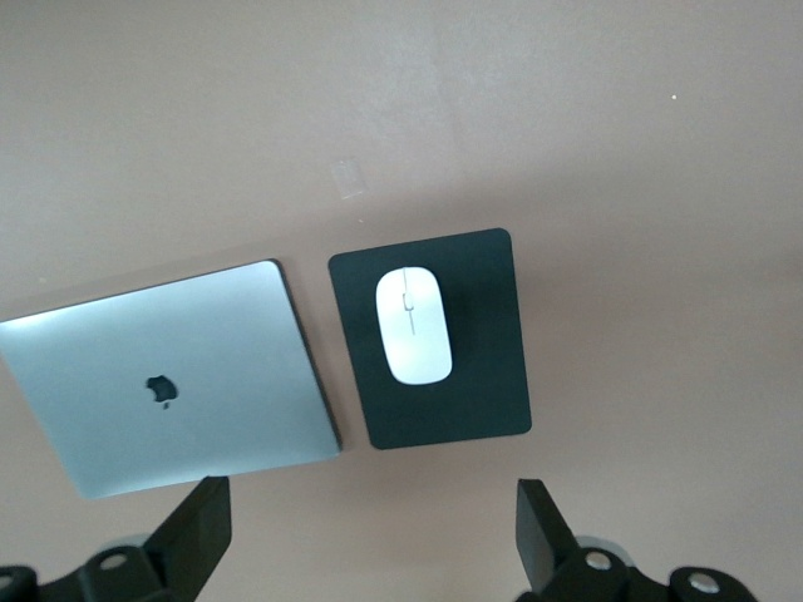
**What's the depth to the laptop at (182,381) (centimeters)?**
Estimated at 47.6 cm.

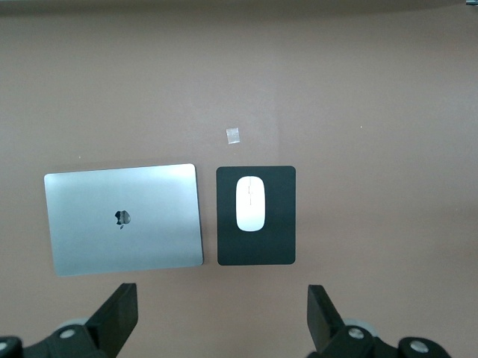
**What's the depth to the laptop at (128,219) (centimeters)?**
Estimated at 58.7 cm.

